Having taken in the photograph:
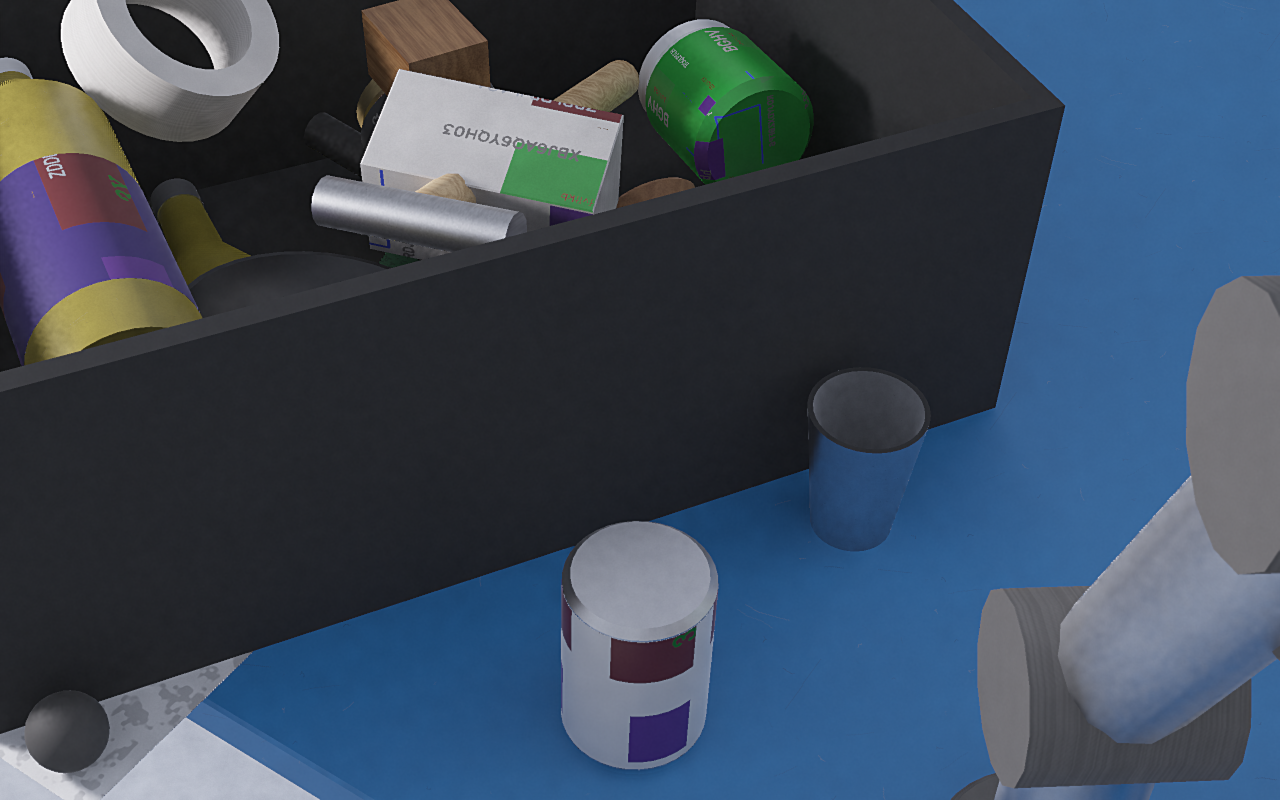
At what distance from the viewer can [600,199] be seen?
0.990 m

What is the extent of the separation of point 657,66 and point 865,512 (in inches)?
12.74

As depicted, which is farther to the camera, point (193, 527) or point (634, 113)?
point (634, 113)

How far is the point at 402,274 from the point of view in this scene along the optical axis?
33.70 inches

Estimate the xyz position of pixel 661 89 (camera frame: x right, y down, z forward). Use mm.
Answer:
(13, -191, 1147)

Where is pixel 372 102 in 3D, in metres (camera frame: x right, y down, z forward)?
(-0.162, -0.180, 1.128)

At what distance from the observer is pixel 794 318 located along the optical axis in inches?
38.89

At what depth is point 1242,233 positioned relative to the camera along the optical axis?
4.115 ft

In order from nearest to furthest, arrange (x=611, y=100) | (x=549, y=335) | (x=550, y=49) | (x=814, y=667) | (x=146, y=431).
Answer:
(x=146, y=431), (x=549, y=335), (x=814, y=667), (x=611, y=100), (x=550, y=49)

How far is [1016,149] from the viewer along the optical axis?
0.977 metres

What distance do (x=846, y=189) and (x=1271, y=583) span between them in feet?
1.390

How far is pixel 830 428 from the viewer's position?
1032 mm

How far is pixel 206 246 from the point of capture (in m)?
1.105

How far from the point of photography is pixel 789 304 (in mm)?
979

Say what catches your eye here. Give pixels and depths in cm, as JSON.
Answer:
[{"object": "ball", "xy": [67, 731], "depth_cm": 89.0}, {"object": "can", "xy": [636, 643], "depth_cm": 85.4}]

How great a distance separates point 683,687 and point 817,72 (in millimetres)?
466

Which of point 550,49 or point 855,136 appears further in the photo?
point 550,49

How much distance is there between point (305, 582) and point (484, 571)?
104 mm
